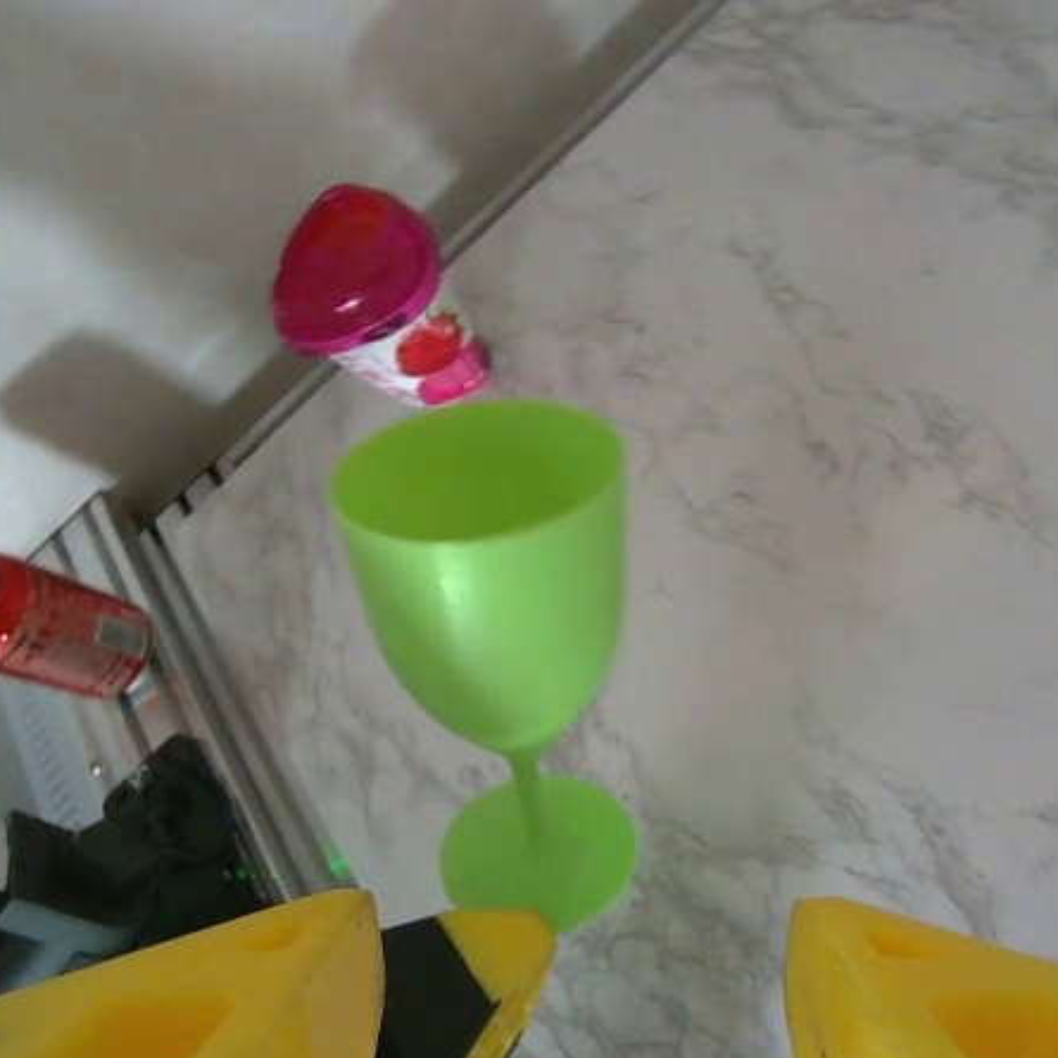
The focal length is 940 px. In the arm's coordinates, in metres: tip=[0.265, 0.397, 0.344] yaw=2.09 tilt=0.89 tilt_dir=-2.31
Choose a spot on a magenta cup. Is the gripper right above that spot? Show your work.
Magenta cup: pixel (364, 298)
Spot straight below the gripper: (883, 967)
Offset right in the image ≈ -0.202 m
Offset up in the image ≈ 0.308 m
Image right, in the arm's axes = (cos(yaw), sin(yaw)) = (cos(2.09), sin(2.09)) = (-0.496, 0.868)
Image up, in the arm's axes = (-sin(yaw), cos(yaw)) = (-0.868, -0.496)
Move = offset right × image right + offset up × image up = -0.202 × (-0.496, 0.868) + 0.308 × (-0.868, -0.496) = (-0.167, -0.328) m
Goal = tip + move = (0.265, 0.397) + (-0.167, -0.328) = (0.098, 0.069) m
Length of the move = √((-0.167)² + (-0.328)²) = 0.368 m
Lined up (within 0.02 m)? 0.368 ≥ 0.02, so no
